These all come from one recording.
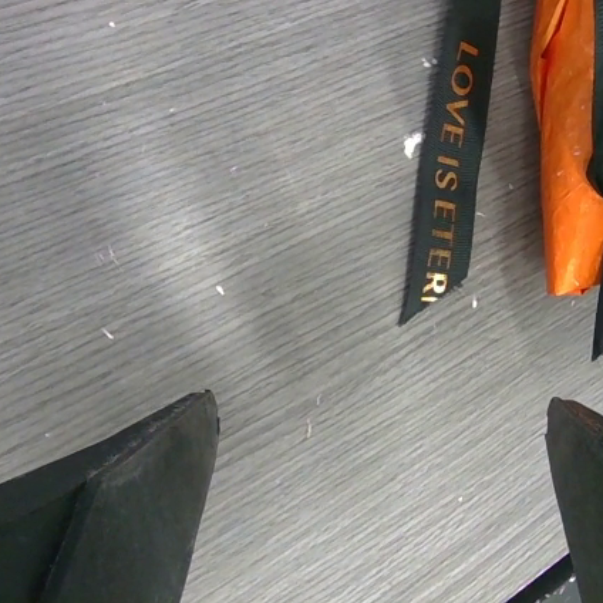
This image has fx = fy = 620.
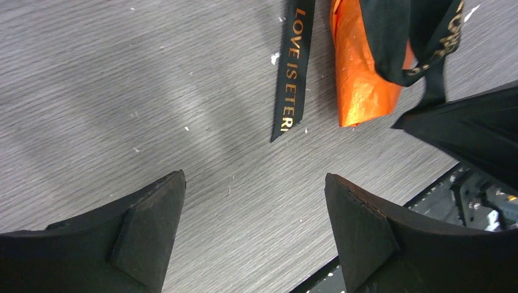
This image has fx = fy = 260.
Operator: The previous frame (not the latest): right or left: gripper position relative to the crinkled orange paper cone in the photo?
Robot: Left
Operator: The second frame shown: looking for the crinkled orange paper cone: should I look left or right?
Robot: Right
